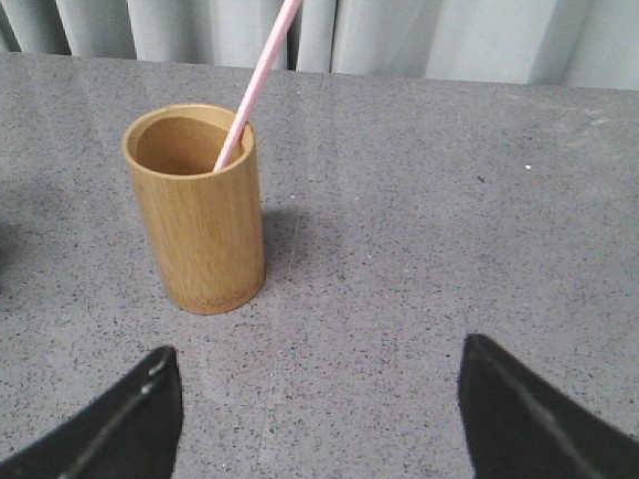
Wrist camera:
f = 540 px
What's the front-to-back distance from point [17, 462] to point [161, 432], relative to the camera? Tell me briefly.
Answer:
Close to 1.0 inches.
